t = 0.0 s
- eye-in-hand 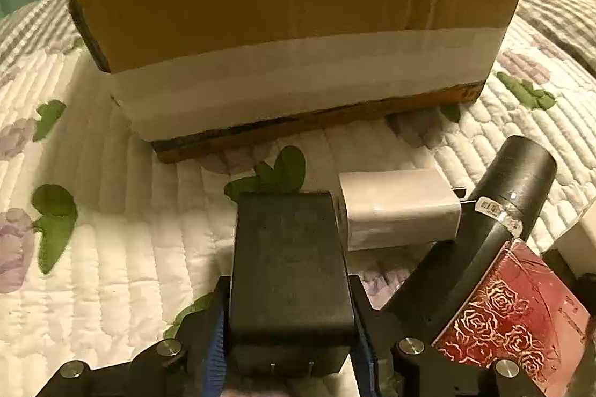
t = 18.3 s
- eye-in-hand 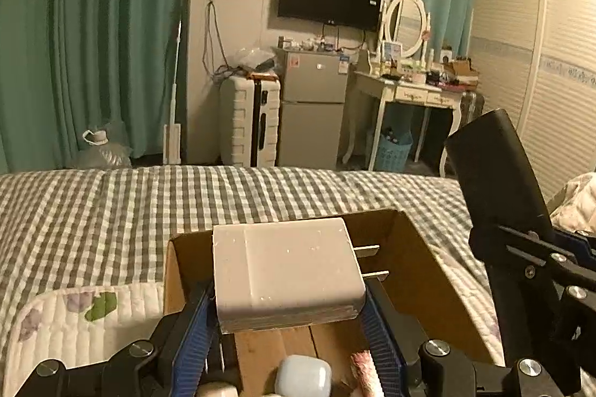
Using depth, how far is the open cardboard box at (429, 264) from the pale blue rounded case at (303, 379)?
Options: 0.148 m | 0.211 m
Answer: 0.148 m
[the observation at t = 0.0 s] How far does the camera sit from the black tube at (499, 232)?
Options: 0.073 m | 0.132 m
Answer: 0.132 m
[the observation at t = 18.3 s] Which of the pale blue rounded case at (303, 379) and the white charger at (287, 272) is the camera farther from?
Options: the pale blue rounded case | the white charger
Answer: the pale blue rounded case
